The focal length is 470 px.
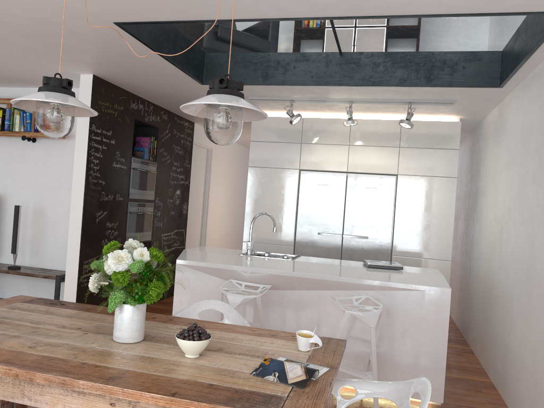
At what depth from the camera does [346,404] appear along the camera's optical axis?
213 cm

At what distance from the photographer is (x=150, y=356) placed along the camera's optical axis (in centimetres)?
187

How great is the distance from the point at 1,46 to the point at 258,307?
2973 millimetres

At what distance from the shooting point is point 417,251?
17.2 feet

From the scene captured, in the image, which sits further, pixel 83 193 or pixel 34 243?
pixel 34 243

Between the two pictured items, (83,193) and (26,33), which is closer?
(26,33)

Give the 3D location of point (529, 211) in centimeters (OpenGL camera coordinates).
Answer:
(182, -5, -332)

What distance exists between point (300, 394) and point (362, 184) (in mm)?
4034

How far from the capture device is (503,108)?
434cm

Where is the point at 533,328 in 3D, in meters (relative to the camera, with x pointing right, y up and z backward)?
(1.70, -0.81, -3.06)

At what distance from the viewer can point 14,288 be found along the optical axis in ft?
17.5

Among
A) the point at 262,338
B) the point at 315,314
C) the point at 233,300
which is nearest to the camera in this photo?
the point at 262,338

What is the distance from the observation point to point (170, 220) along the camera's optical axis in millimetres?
6380

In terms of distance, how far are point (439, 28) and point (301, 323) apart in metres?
2.50

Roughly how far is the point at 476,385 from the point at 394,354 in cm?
102

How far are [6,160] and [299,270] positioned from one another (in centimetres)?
383

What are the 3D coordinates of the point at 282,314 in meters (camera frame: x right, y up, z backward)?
(0.08, -0.87, -3.73)

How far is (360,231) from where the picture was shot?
5.41 metres

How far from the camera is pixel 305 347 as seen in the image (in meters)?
2.08

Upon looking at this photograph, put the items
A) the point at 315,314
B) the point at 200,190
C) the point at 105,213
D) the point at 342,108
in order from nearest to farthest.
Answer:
the point at 315,314, the point at 105,213, the point at 342,108, the point at 200,190

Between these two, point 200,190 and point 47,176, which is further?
point 200,190

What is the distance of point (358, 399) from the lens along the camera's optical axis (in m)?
2.13

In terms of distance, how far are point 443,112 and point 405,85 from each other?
3.77 feet
